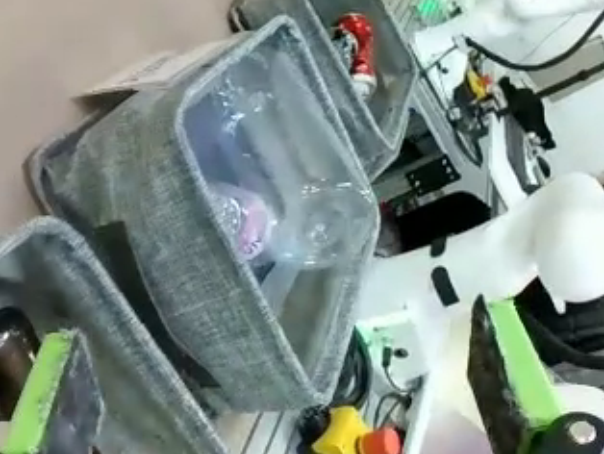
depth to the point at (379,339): 38.7 inches.
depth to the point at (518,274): 35.5 inches.
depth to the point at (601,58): 82.7 inches.
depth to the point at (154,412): 15.1 inches.
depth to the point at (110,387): 15.0 inches.
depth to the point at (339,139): 25.4 inches.
